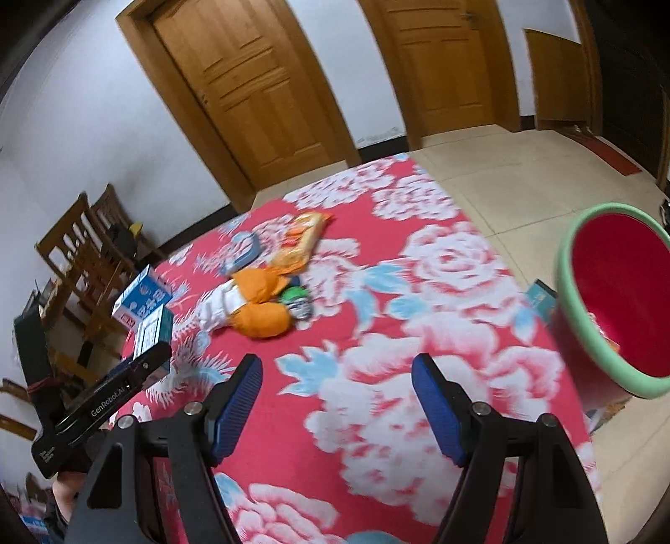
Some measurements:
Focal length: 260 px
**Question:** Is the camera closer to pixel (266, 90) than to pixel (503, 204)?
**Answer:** No

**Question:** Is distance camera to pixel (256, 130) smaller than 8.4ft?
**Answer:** Yes

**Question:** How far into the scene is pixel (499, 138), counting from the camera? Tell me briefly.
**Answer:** I'd estimate 4.3ft.

